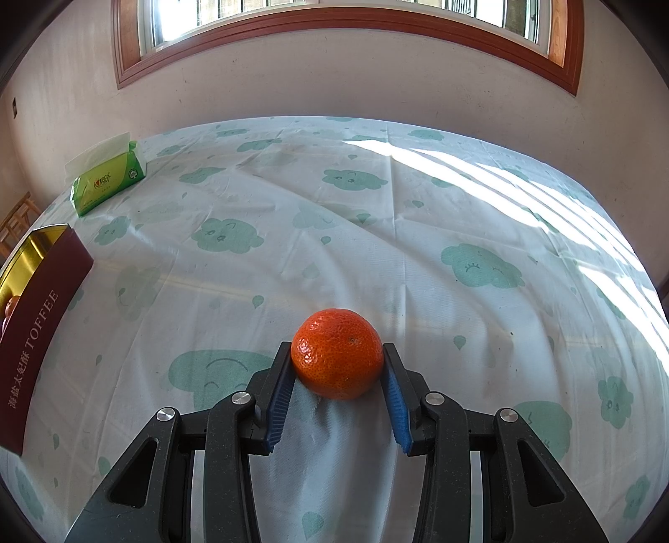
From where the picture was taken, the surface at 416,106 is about 53 cm away.
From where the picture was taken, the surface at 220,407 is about 7 cm away.
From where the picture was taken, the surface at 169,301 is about 15 cm away.
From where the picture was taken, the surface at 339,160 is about 28 cm away.
